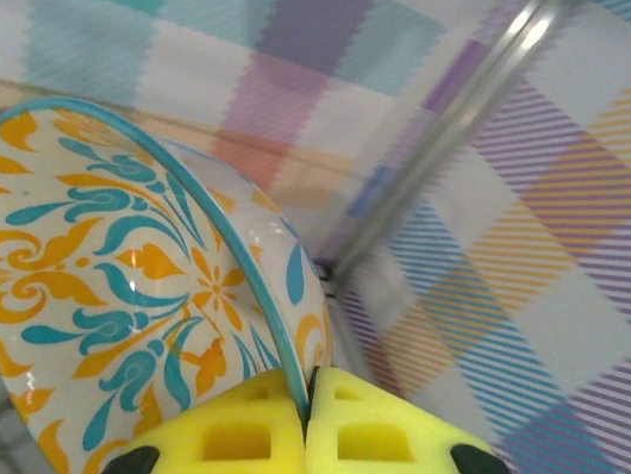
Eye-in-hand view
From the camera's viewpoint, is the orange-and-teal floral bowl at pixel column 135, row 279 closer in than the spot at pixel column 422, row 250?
Yes.
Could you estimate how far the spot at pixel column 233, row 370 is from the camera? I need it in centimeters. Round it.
15 centimeters.
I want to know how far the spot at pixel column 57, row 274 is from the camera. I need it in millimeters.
147 millimeters.
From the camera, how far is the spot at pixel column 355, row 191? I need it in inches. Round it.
24 inches.
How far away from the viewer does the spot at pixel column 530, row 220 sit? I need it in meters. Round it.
0.48 meters.
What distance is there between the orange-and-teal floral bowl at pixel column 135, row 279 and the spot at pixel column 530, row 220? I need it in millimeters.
428 millimeters.
